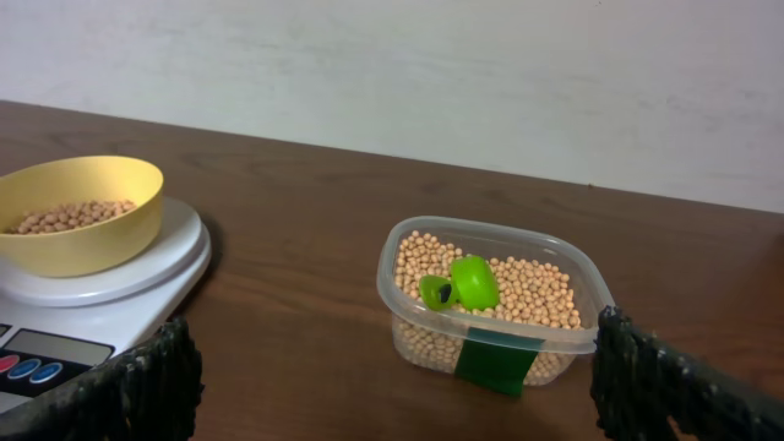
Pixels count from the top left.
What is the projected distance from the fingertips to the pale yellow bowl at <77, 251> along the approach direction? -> About 6.0 in along the axis.
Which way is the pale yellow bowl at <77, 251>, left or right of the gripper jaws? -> Hmm, left.
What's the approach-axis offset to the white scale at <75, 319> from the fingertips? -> 5.6 in from the fingertips.
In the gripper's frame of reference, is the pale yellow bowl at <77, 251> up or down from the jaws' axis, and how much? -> Move 2.2 in down.
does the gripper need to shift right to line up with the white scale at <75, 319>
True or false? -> False
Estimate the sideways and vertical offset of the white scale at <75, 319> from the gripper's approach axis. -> Move 8.4 in left and 4.0 in down.
